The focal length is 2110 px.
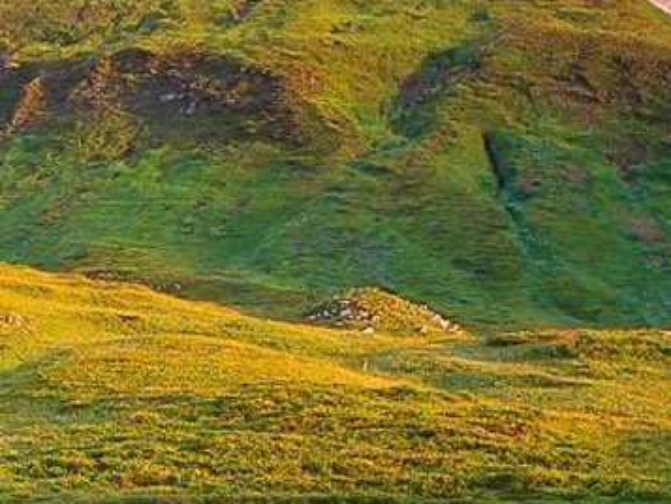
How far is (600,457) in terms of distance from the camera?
222ft

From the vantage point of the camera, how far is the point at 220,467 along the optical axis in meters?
65.8

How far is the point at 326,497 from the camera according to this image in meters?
62.7

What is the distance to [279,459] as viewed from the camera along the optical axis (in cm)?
6665

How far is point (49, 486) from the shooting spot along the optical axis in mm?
62853

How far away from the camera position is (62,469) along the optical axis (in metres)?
65.1

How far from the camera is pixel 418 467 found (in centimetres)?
6600

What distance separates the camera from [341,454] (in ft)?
222

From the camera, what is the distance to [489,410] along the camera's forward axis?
75469 mm
